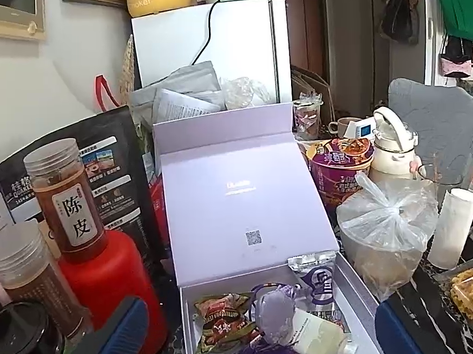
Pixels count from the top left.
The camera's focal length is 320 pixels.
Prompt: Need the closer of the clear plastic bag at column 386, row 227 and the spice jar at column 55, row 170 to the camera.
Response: The spice jar

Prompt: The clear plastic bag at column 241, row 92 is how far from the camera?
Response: 29.7 in

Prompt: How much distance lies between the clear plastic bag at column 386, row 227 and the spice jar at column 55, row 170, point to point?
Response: 15.5 in

